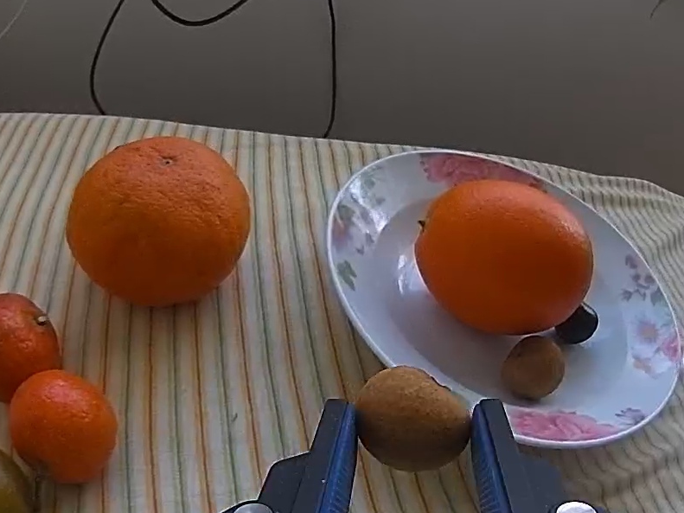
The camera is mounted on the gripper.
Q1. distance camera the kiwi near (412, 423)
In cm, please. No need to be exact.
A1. ~11 centimeters

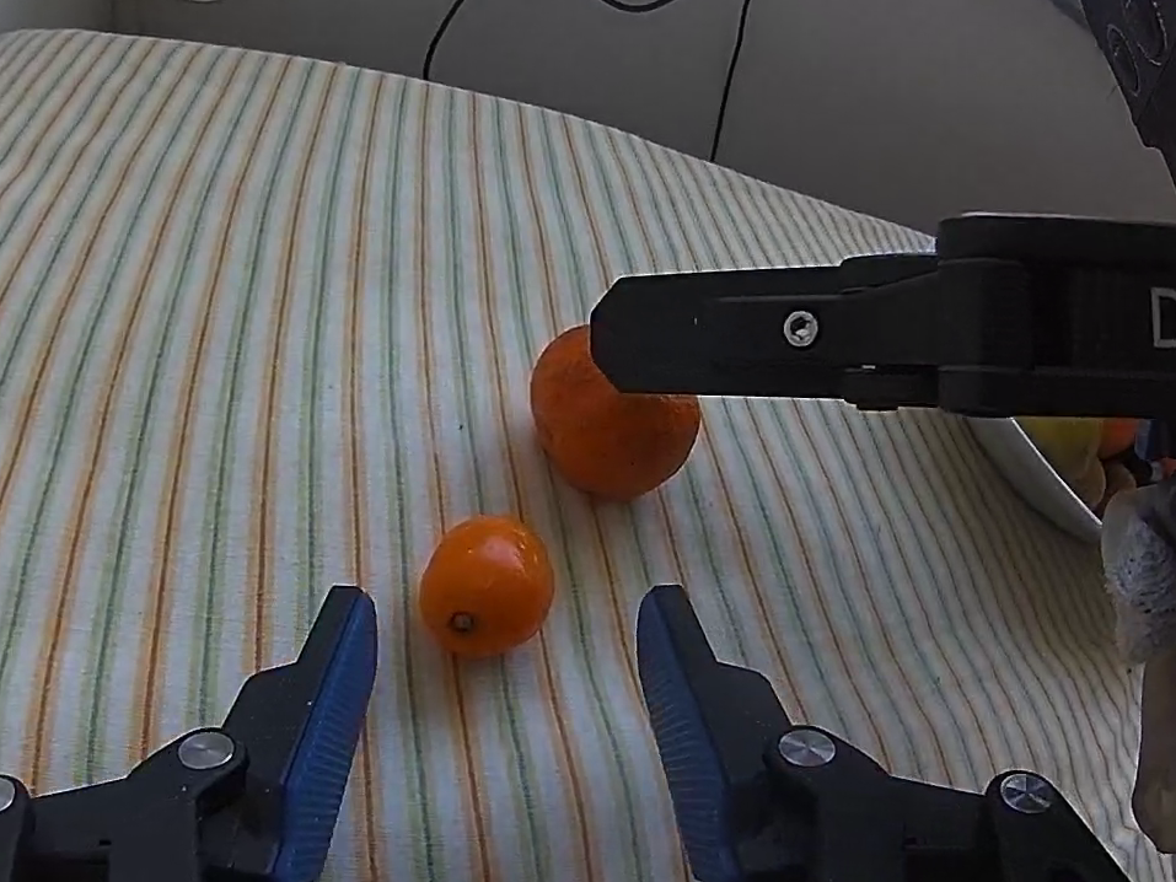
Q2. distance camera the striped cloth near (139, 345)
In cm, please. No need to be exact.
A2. ~15 centimeters

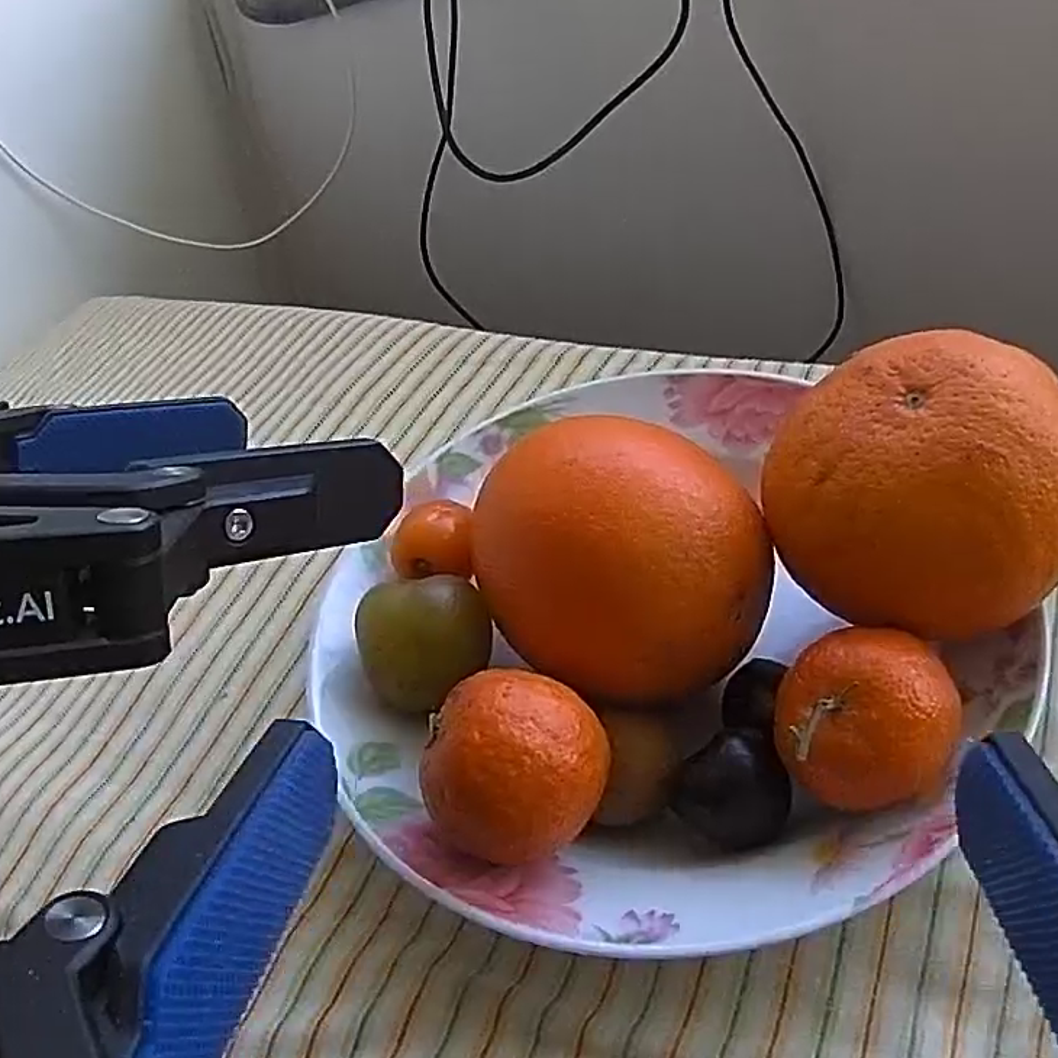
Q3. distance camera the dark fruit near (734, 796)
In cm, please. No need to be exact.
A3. ~17 centimeters

